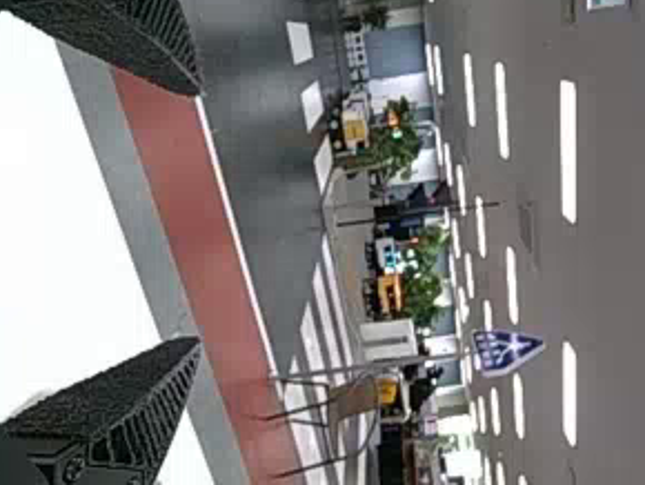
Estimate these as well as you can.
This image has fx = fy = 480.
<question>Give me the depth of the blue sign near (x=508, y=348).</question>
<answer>about 342.9 cm</answer>
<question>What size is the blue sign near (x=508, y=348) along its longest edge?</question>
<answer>about 45.4 cm</answer>
